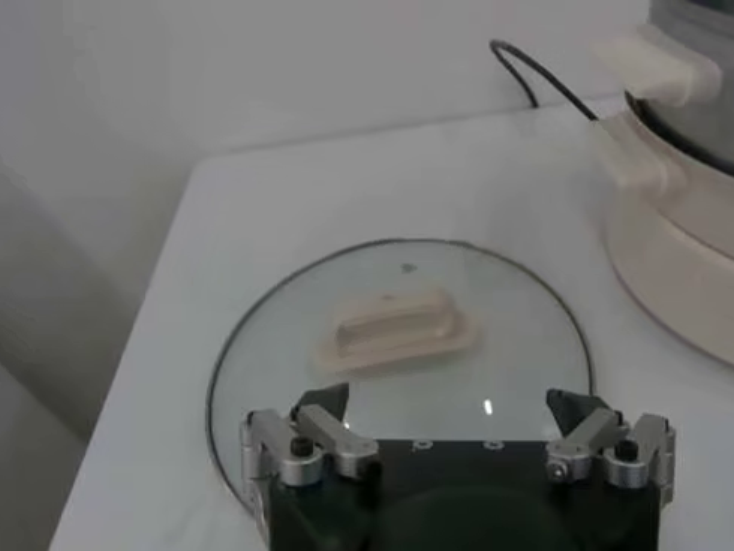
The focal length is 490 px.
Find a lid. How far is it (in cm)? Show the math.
Position in the image: (423, 321)
Endpoints: (212, 383), (574, 321)
Size in pixels = √((574 - 212)² + (383 - 321)²) = 367 px
True size ≈ 27.5 cm
Depth = focal length · true size / size in pixels = 490 · 27.5 / 367 = 36.7 cm
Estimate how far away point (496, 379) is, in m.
0.347
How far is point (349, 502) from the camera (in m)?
0.134
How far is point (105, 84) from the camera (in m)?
0.539
